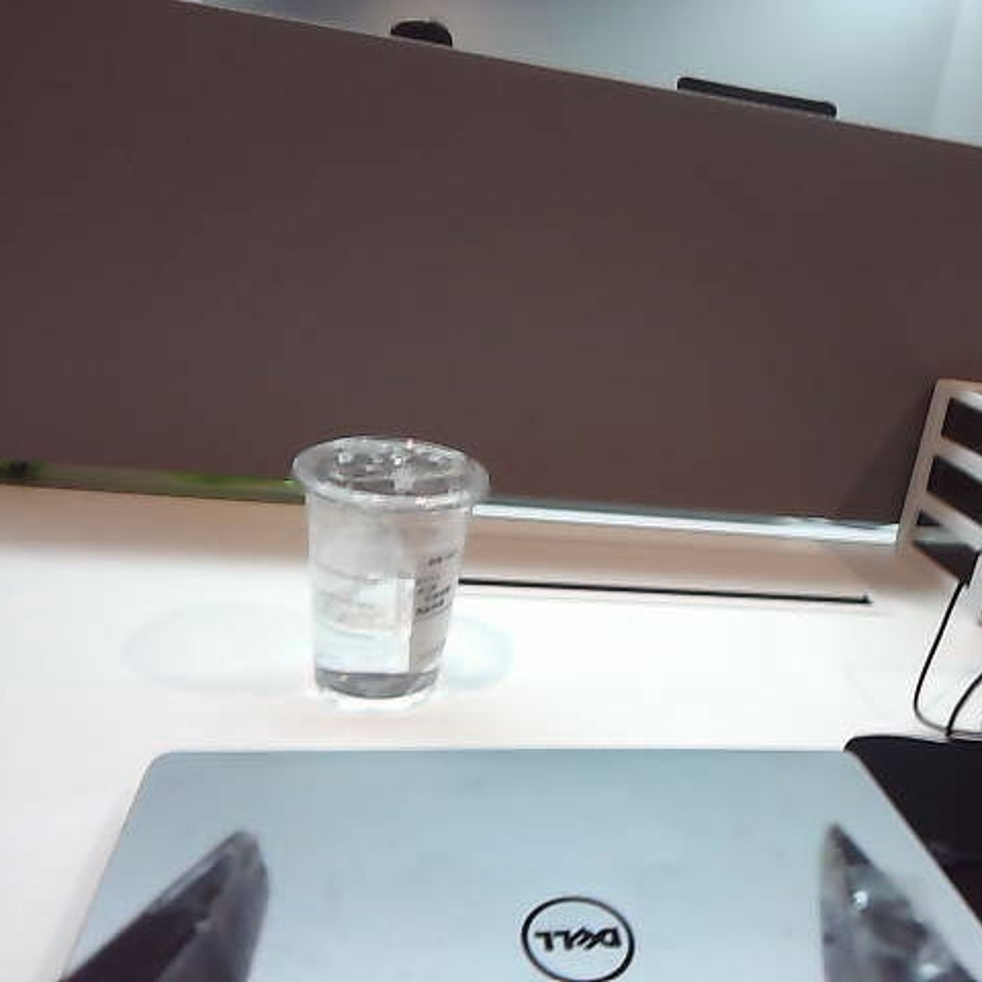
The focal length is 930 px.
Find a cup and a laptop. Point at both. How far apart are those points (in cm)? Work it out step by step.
Cup: pixel (391, 500), depth: about 44.1 cm
Laptop: pixel (391, 864), depth: about 35.4 cm
Difference across the image: about 13.9 cm
Depth difference = 44.1 - 35.4 = 8.7 cm
Total distance = sqrt(difference across the image^2 + depth difference^2) = sqrt(13.9^2 + 8.7^2) = 16.4 cm
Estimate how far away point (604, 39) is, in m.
2.683
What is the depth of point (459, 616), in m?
0.598
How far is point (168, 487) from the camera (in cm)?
72.4
